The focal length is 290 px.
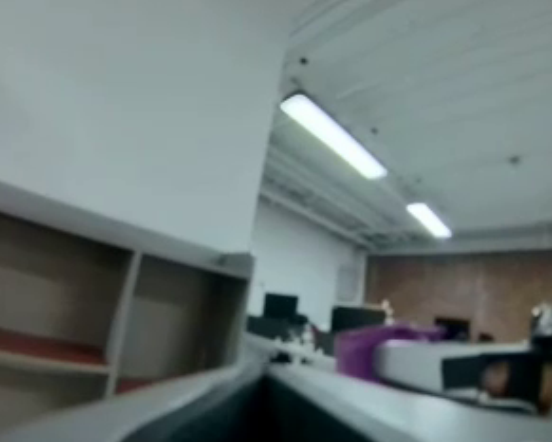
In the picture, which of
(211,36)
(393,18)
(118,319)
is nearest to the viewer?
(118,319)

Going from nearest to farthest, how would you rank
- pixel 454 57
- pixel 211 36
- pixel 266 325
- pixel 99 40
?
pixel 99 40
pixel 211 36
pixel 454 57
pixel 266 325

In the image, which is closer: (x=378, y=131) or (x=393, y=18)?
(x=393, y=18)

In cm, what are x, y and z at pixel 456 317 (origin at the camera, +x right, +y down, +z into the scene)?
(288.8, 152.9, 404.7)

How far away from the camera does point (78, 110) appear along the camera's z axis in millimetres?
502

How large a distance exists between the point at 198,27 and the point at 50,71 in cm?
44.6

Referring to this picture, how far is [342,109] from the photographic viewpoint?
7.637 feet

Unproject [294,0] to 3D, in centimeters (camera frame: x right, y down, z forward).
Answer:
(9.6, -99.3, 110.9)

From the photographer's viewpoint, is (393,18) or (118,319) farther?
(393,18)

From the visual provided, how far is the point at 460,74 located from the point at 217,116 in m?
1.89

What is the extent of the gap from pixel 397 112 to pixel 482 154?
3.573ft

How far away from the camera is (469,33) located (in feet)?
4.54

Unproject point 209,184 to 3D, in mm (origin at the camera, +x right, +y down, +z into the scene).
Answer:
(-171, -94, 721)

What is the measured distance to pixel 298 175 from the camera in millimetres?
3269

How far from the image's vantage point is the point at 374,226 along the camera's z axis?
4490 millimetres

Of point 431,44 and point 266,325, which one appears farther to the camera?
point 266,325

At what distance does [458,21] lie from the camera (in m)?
1.34

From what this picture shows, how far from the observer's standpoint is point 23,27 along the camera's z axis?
0.41 metres

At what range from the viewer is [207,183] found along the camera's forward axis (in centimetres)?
71.6

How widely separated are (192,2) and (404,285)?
17.435ft

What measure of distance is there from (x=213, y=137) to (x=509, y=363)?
75.0 cm

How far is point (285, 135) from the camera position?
281.0 centimetres

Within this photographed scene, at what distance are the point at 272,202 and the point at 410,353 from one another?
4.30 meters
